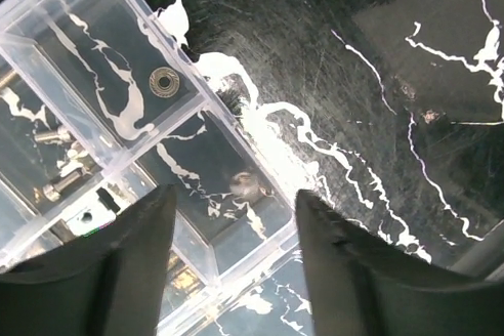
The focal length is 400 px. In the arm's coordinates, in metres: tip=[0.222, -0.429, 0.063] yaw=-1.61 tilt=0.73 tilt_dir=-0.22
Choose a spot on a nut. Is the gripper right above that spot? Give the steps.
Nut: at (162, 82)
Spot straight below the gripper: (219, 171)
Gap right in the picture ≈ -0.028 m
Gap up in the picture ≈ 0.043 m
Picture right, in the arm's axes = (cos(yaw), sin(yaw)) = (cos(-1.61), sin(-1.61)) = (-0.039, -0.999)
Picture up, in the arm's axes = (-sin(yaw), cos(yaw)) = (0.999, -0.039)
Move = gap right · picture right + gap up · picture up = -0.028 · (-0.039, -0.999) + 0.043 · (0.999, -0.039) = (0.044, 0.026) m
New position = tip + move = (0.222, -0.429) + (0.044, 0.026) = (0.266, -0.403) m
Length of the move = √(0.044² + 0.026²) = 0.051 m
Lined up (within 0.02 m)? 0.051 ≥ 0.02, so no
